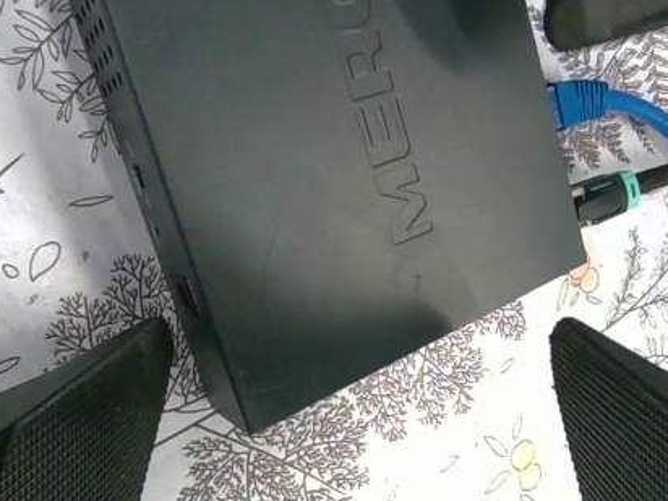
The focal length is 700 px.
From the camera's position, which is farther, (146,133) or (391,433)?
(391,433)

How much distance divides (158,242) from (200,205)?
0.02 meters

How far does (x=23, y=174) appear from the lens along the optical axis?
0.14 metres

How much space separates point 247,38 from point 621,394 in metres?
0.09

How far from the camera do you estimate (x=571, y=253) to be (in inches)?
6.97

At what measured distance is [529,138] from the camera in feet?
0.56

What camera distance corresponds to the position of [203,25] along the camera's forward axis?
13.2 cm

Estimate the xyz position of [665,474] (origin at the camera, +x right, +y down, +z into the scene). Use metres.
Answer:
(0.044, 0.030, 0.091)

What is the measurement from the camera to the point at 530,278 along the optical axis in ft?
0.56

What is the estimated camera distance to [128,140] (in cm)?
13.9

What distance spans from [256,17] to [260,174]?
0.03m

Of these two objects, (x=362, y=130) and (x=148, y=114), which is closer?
(x=148, y=114)

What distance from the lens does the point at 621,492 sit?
10.7 cm

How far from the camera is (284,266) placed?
5.54 inches

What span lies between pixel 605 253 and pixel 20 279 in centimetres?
16.9

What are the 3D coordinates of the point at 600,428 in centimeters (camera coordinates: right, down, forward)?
(4.5, 3.0, 11.6)

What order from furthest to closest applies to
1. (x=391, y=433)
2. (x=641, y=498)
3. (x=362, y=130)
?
1. (x=391, y=433)
2. (x=362, y=130)
3. (x=641, y=498)

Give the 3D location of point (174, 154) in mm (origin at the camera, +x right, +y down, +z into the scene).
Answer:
(-29, -18, 130)

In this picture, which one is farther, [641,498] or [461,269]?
[461,269]

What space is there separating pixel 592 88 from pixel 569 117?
13 millimetres

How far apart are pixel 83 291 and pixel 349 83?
2.77 inches

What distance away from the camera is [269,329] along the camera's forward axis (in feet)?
0.46

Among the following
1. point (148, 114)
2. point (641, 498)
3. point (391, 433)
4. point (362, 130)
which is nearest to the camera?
point (641, 498)
